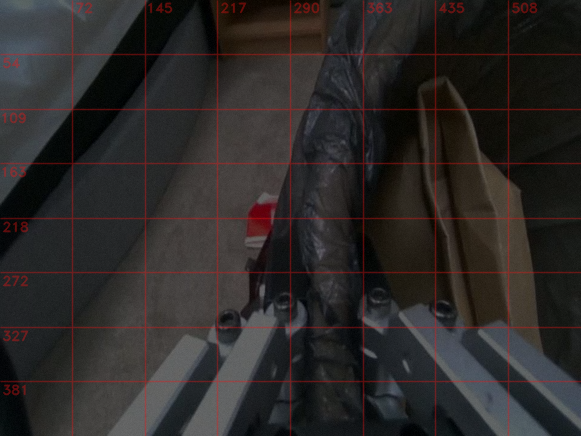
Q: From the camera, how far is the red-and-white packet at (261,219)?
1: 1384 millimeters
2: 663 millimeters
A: 2
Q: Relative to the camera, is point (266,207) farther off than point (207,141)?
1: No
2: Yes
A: 1
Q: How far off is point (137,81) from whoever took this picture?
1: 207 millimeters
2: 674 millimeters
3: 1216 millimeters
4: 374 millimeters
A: 2
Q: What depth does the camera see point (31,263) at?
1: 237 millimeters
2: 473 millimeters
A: 2
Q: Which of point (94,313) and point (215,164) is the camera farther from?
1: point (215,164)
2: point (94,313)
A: 1
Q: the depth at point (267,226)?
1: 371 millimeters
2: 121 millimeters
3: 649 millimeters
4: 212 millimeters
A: 3
